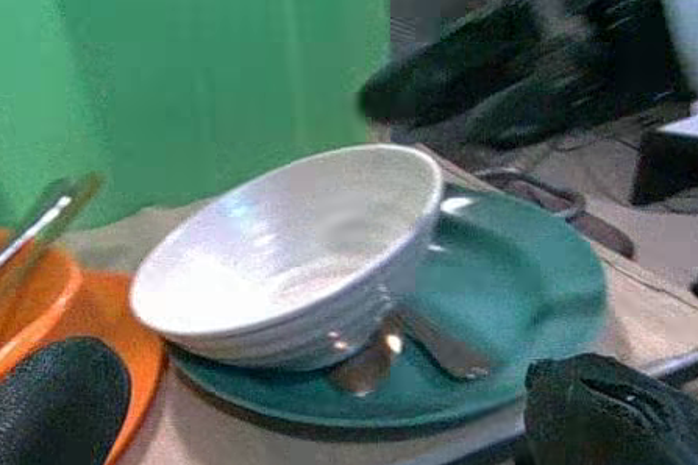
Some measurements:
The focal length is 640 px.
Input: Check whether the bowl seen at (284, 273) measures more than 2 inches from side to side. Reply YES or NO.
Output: YES.
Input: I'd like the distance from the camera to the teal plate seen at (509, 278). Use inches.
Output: 13.5
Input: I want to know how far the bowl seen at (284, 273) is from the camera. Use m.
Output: 0.362
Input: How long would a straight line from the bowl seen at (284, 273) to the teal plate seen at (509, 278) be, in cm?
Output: 12.3
